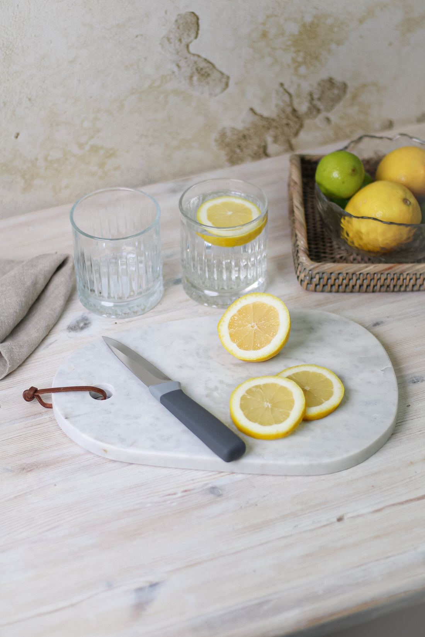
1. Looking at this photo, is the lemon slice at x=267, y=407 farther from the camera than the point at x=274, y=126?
nope
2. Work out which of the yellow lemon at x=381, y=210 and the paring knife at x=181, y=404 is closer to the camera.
paring knife
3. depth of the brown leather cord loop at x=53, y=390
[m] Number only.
0.736
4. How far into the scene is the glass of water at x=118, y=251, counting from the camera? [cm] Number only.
85.1
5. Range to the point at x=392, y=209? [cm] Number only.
82.4
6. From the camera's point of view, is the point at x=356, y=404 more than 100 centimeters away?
nope
